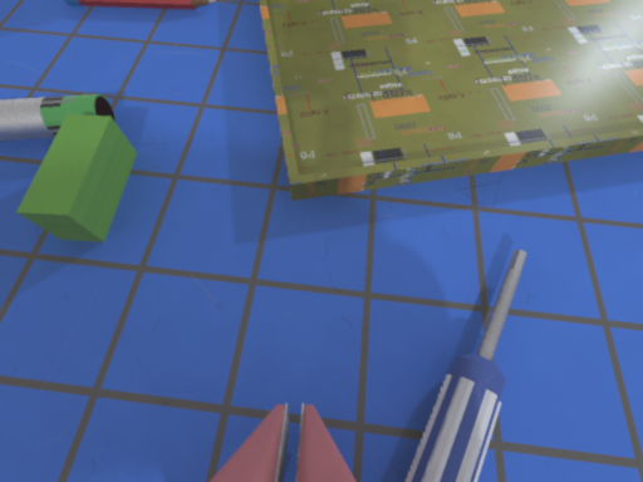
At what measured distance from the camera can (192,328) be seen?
0.13 metres

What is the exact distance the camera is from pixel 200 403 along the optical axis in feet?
0.38

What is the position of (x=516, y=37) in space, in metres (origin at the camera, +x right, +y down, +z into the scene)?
(0.120, -0.126, 0.203)

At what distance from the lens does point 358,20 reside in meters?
0.21

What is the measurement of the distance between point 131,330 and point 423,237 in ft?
0.41

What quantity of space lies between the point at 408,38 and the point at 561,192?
12.6cm

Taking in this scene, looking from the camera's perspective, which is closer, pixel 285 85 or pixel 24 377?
pixel 24 377

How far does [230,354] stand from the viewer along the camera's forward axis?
124 millimetres

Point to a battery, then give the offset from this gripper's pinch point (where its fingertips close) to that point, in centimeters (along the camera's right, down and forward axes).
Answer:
(47, 114), offset (-11.8, -11.6, 4.3)

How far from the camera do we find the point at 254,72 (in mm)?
191

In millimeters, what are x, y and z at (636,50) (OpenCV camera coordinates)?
(190, -115, 199)

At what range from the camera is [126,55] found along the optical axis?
0.640 ft

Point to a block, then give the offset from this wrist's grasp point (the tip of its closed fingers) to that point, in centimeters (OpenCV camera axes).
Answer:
(81, 180), offset (-8.5, -8.2, 1.9)

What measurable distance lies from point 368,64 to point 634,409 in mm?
197

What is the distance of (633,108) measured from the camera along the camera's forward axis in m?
0.18

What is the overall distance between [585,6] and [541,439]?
0.27 meters

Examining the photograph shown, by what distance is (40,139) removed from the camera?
0.547 ft

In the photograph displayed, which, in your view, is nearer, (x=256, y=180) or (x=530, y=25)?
(x=256, y=180)

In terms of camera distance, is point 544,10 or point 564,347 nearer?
point 564,347

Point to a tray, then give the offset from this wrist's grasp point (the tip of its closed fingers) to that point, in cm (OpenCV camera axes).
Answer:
(450, 87), offset (8.0, -14.3, 7.4)

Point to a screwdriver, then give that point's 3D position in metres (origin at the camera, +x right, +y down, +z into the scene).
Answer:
(467,402), at (0.046, 0.051, 0.103)
